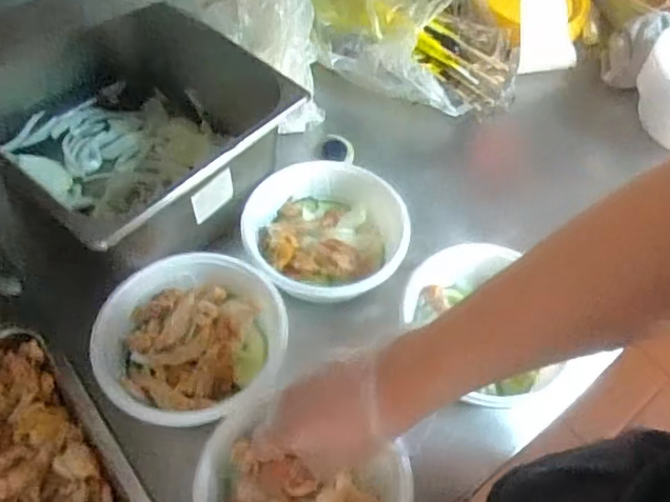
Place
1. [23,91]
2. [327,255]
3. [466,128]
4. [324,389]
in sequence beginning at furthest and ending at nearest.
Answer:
1. [466,128]
2. [23,91]
3. [327,255]
4. [324,389]

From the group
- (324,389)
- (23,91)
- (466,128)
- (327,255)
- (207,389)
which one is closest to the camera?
(324,389)

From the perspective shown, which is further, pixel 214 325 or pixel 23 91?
pixel 23 91

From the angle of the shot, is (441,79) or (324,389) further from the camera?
(441,79)

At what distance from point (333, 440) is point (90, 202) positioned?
0.417m

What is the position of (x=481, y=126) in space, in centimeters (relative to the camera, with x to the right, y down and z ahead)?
(19.5, -16.5, 82.9)

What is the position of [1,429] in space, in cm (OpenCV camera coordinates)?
(-29.0, 15.6, 55.6)

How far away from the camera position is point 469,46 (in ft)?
2.841

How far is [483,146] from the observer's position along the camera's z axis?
32.04 inches

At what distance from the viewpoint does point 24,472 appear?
517mm

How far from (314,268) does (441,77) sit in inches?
13.62

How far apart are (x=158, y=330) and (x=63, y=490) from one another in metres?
0.161

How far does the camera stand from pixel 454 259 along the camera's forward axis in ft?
2.088

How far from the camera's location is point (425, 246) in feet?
2.366

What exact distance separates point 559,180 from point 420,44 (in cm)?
25.5

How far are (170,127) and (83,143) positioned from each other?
10.3cm

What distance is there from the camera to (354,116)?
0.812m

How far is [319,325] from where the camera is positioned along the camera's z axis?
0.657 metres

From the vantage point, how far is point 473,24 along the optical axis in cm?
87.6

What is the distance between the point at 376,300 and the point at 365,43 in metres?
0.354

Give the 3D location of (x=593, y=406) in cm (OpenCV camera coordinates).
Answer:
(23.0, 13.9, 54.8)

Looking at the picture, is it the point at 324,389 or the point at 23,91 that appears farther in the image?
the point at 23,91

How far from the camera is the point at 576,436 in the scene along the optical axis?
54.9cm
